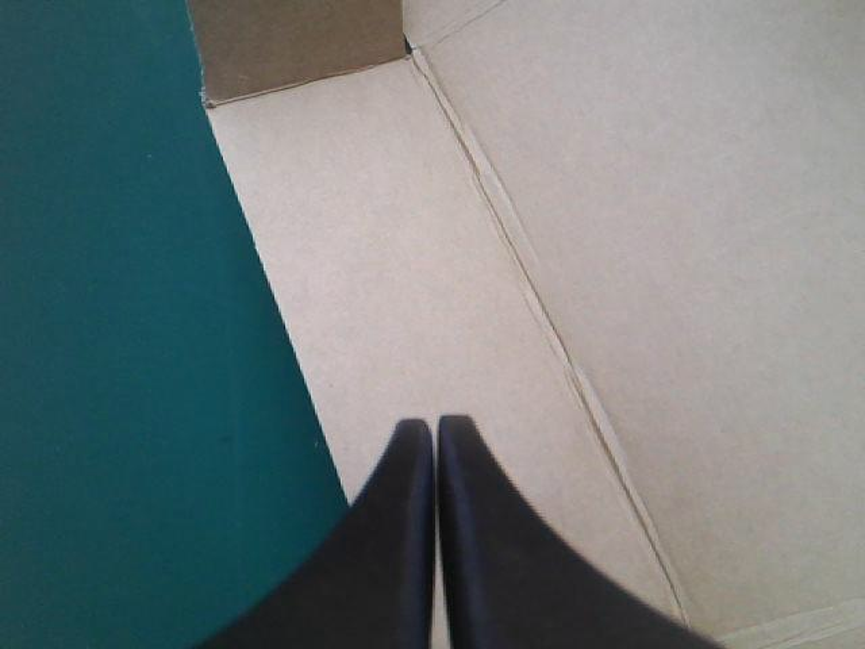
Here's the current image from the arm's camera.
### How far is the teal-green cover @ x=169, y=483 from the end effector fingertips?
24.6 cm.

